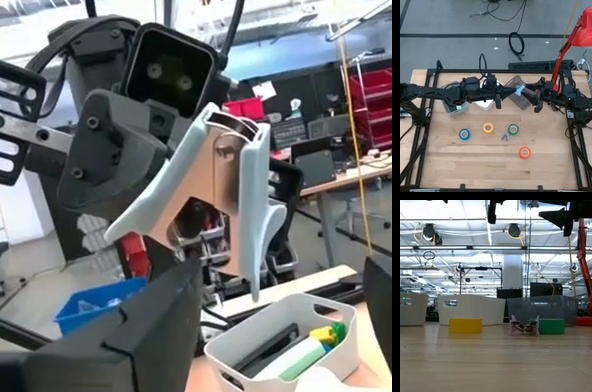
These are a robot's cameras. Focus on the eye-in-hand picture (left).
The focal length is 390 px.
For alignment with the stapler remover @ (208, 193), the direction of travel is left.
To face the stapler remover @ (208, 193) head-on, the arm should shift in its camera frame up.
